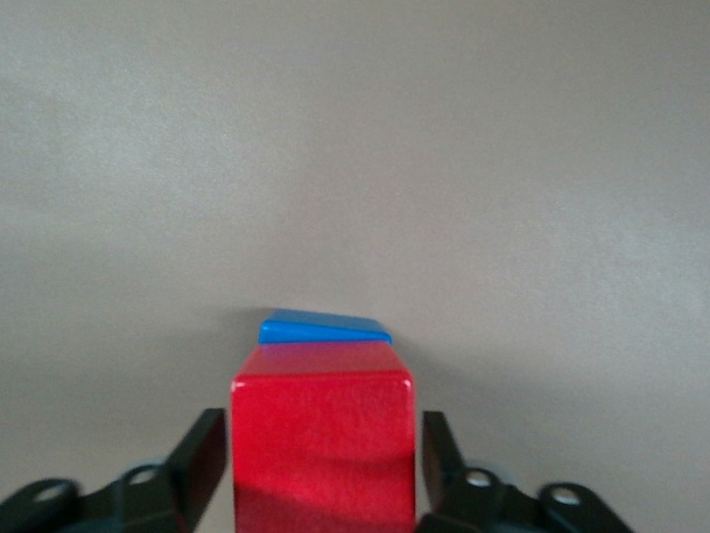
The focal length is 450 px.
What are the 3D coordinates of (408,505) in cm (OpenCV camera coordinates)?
(1.5, 6.6, 12.4)

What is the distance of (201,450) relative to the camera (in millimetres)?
130

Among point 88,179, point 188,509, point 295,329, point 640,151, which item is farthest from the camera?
point 640,151

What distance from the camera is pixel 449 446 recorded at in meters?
0.129

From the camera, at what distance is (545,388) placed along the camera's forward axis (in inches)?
8.76

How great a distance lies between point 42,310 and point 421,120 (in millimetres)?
196

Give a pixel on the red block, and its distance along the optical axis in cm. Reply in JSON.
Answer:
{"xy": [322, 447], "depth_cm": 12.2}

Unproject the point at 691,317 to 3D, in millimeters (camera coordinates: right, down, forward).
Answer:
(173, 26, 229)

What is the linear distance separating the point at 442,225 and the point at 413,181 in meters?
0.025

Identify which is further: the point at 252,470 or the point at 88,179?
the point at 88,179

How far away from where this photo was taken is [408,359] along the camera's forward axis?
21.7 cm

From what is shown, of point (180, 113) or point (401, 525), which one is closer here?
point (401, 525)

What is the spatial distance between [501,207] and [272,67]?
0.421ft

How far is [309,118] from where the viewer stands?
0.212 meters

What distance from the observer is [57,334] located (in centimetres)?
20.4

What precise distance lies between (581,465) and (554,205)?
13.1 centimetres

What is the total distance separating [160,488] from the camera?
10.9 cm

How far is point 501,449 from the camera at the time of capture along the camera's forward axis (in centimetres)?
22.1
